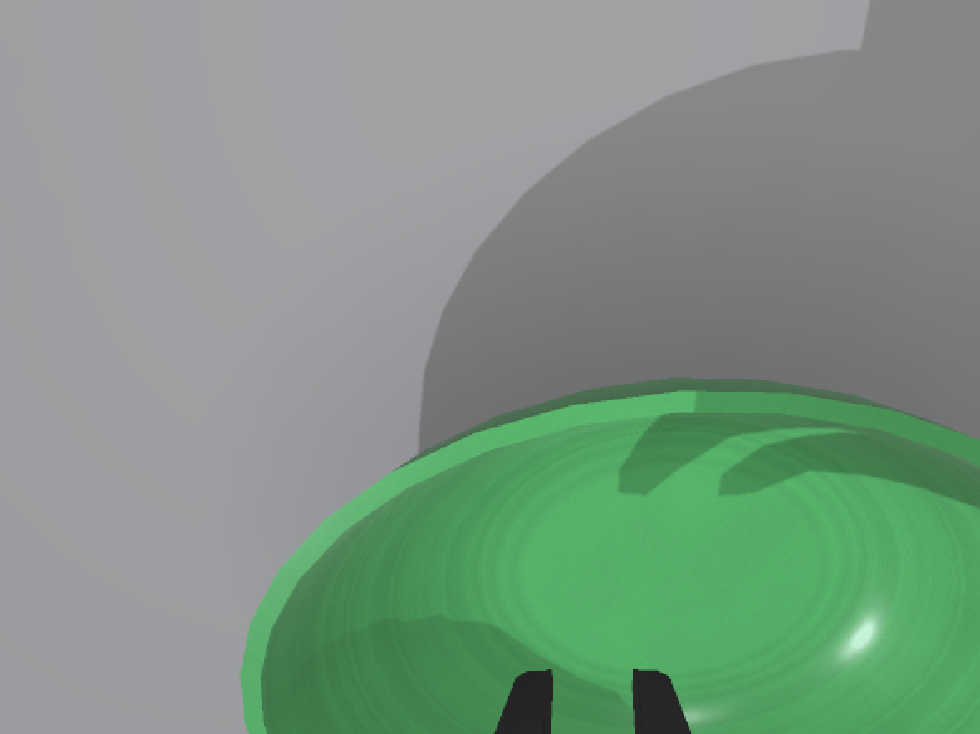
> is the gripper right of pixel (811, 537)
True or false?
False.
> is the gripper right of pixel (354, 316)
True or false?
True.
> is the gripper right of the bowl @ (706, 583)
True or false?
False.
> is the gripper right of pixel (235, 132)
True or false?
True.
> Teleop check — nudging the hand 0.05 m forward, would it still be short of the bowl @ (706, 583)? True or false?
False.
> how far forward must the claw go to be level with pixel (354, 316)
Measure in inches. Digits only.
1.3
